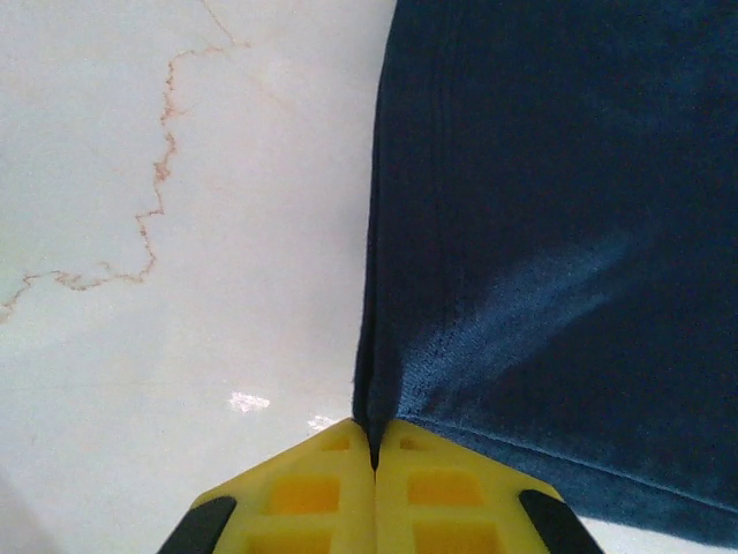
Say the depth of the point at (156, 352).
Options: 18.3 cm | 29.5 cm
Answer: 18.3 cm
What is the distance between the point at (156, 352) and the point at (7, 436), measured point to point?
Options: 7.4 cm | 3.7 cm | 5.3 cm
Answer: 7.4 cm
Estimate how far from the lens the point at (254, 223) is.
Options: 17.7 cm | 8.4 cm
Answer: 17.7 cm
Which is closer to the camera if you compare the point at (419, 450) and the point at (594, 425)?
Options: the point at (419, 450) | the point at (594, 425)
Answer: the point at (419, 450)
